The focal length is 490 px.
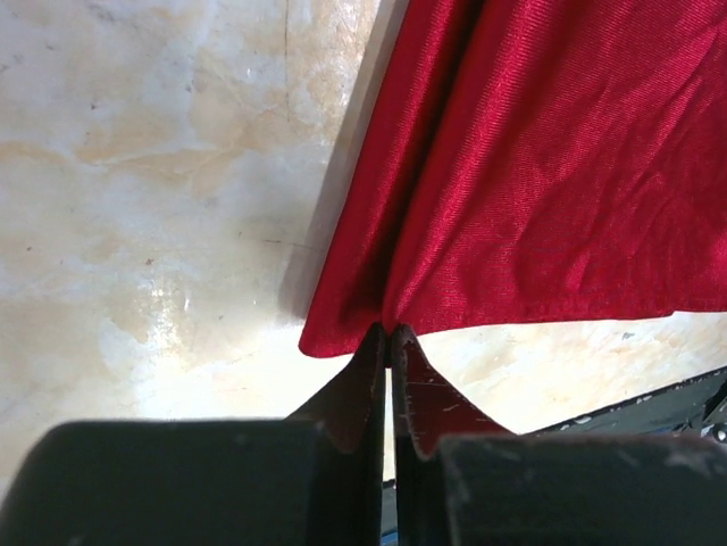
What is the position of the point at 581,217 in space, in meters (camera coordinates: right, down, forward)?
(0.084, -0.021, 0.184)

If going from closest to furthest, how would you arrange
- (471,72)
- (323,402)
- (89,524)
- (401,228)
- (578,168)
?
(89,524), (323,402), (471,72), (401,228), (578,168)

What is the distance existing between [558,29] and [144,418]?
172 millimetres

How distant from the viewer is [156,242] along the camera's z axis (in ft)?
0.41

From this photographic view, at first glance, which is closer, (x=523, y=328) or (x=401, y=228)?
(x=401, y=228)

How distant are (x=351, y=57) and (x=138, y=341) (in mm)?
97

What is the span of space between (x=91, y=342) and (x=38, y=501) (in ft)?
0.39

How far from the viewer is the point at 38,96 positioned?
0.10 m

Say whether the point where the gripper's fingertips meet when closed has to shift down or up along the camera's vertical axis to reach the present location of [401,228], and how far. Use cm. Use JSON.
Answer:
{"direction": "up", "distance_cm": 3.3}

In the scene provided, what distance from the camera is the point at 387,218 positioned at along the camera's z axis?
14.1cm

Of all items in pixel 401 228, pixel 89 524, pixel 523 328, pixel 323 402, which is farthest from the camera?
pixel 523 328

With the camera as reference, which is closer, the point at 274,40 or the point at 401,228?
the point at 274,40

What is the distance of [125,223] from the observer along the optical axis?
4.68 inches

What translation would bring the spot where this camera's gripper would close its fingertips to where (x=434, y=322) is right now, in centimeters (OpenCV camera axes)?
(1.8, -0.1, 3.4)

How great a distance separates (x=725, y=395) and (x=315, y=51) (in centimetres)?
48.3

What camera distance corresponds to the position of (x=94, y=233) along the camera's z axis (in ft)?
0.39

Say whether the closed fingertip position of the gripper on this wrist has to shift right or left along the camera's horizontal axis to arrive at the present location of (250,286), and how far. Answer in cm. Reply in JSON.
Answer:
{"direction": "left", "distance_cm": 4.1}

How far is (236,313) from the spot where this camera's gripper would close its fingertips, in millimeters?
47

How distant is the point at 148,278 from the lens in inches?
5.13

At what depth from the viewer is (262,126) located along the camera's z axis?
11.7 cm

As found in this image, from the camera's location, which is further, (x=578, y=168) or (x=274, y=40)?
(x=578, y=168)

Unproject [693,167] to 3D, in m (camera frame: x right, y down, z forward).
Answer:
(0.134, -0.043, 0.190)

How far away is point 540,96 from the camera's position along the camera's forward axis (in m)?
0.14

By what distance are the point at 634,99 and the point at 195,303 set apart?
15.3 centimetres

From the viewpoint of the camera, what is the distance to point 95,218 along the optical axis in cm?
11.6

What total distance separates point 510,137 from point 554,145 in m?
0.02

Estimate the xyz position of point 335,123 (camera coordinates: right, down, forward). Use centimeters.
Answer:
(-0.7, -3.7, 12.3)
